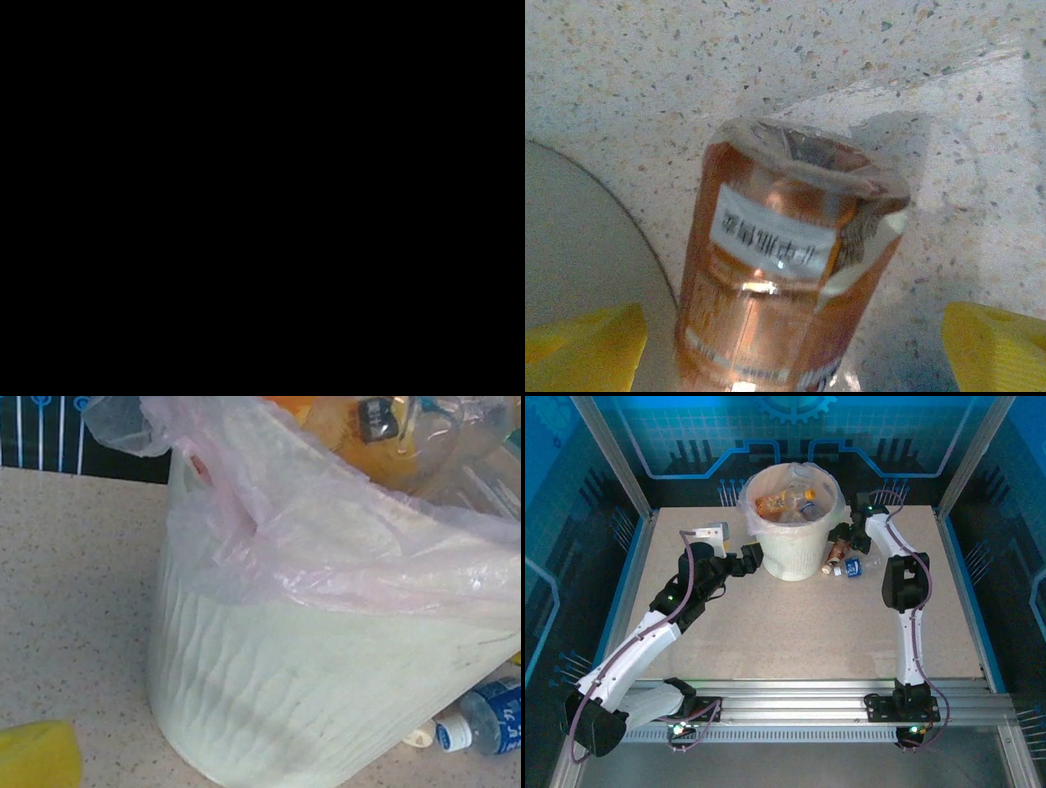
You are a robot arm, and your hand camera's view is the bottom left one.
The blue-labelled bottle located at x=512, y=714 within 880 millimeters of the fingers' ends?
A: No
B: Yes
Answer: B
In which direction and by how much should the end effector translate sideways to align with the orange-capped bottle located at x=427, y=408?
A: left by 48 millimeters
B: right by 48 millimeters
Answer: B
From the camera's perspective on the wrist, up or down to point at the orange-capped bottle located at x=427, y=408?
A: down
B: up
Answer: B
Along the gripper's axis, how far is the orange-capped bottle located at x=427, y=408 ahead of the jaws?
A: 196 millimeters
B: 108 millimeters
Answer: A
